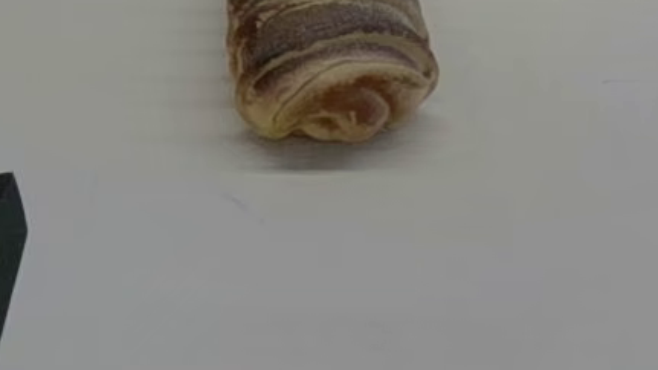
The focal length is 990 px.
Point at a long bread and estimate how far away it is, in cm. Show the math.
Pixel: (327, 17)
Edge pixels: (226, 16), (423, 16)
Size in pixels = 423 − 226 = 197 px
True size ≈ 6.9 cm
Depth = focal length × true size ÷ size in pixels = 990 × 6.9 ÷ 197 = 34.7 cm
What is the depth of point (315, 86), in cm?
31.0
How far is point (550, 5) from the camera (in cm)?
42.1
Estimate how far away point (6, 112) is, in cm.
35.2
